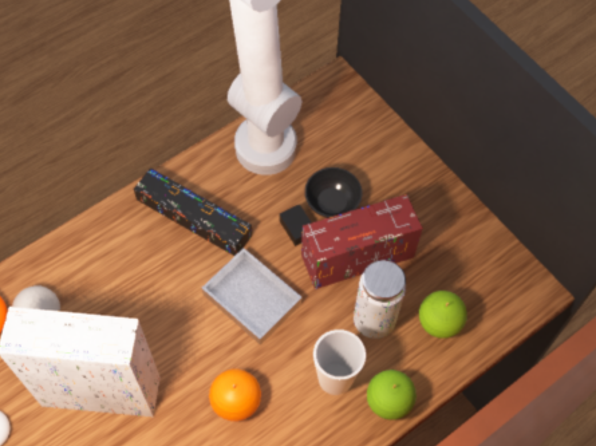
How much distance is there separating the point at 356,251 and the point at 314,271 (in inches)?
2.94

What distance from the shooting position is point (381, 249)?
1330 mm

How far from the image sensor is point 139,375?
115.4cm

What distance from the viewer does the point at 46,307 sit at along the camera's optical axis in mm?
1293

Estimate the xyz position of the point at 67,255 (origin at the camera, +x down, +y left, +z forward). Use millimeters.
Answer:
(49, 353, 1397)

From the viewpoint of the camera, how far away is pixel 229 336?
1.338 m

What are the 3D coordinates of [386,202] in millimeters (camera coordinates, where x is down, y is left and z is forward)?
(-30, -131, 1333)

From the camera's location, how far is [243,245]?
1.398 meters

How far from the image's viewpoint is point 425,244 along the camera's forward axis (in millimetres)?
1415

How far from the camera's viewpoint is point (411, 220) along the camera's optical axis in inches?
51.98

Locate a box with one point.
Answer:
(359,240)

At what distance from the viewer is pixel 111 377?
3.710 feet
